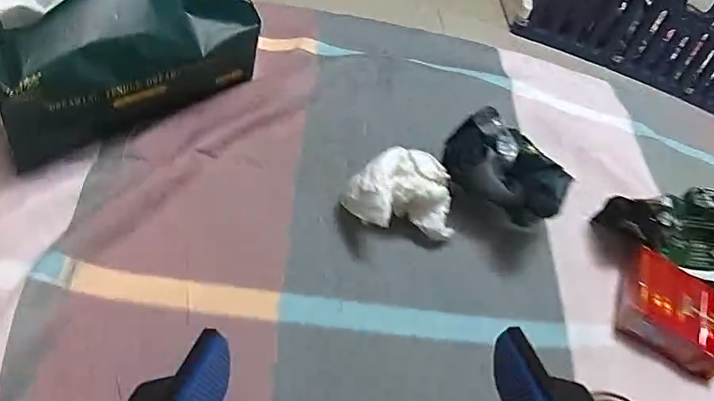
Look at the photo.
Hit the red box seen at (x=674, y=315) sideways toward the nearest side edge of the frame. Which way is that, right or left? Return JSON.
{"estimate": "right"}
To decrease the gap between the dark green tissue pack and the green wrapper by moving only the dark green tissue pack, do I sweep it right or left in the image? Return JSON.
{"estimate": "right"}
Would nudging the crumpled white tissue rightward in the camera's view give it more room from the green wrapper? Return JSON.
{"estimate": "no"}
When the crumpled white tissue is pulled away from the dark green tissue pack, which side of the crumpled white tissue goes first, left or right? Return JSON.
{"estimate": "right"}
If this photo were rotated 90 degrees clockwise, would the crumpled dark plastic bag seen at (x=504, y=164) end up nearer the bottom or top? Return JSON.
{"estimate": "bottom"}
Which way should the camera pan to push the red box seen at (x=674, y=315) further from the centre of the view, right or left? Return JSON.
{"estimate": "left"}
